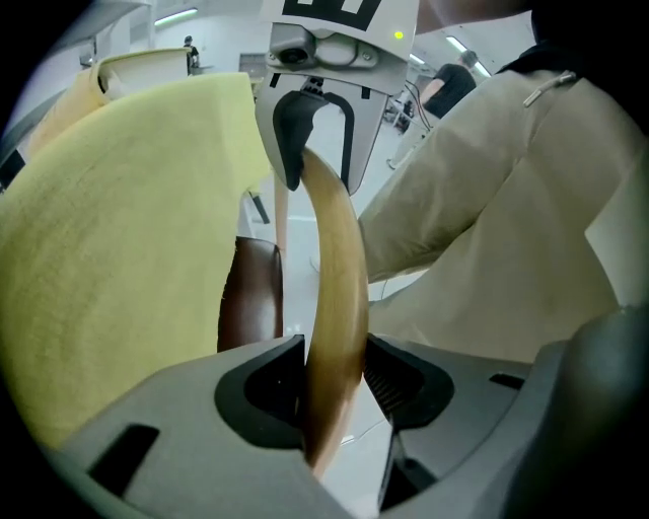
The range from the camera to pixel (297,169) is 13.6 cm.
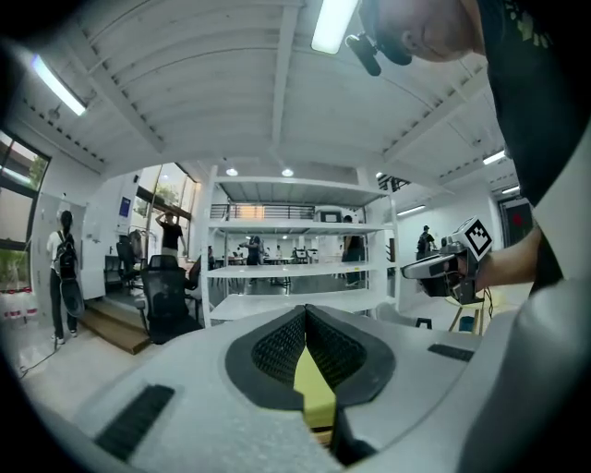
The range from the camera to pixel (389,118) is 135.8 cm.
